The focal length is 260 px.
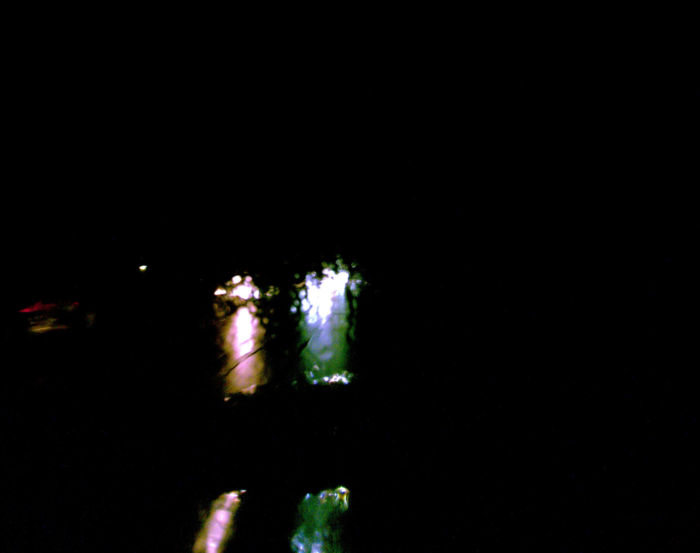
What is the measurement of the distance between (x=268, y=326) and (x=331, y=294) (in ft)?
55.0

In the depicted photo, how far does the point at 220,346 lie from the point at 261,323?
307 centimetres

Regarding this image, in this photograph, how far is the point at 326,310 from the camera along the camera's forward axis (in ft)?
41.7

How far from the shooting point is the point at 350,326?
8276 millimetres

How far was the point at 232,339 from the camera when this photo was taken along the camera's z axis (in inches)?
266

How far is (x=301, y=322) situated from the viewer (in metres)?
9.10

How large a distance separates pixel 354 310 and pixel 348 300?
5.46 m

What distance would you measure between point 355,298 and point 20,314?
15922 millimetres

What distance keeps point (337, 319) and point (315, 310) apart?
3380 mm

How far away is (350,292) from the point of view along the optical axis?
28022mm

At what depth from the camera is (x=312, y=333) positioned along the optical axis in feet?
24.4

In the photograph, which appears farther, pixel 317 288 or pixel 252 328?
pixel 317 288

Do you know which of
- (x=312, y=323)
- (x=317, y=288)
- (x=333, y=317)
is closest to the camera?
(x=312, y=323)

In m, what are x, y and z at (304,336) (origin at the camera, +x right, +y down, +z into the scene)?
(-1.37, 1.63, 7.08)

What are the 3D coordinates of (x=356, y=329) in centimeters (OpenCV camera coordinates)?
(5, 162, 797)

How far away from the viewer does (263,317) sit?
1022 centimetres

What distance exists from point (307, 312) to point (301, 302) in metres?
5.34

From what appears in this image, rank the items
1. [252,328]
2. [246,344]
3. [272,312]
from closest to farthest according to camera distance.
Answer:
[246,344] → [252,328] → [272,312]

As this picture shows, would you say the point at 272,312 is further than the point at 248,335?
Yes

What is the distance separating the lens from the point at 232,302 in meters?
15.2

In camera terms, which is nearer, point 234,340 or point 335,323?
point 234,340

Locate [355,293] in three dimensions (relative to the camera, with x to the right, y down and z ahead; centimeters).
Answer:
(8, 185, 2617)

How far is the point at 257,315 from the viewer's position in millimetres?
10713
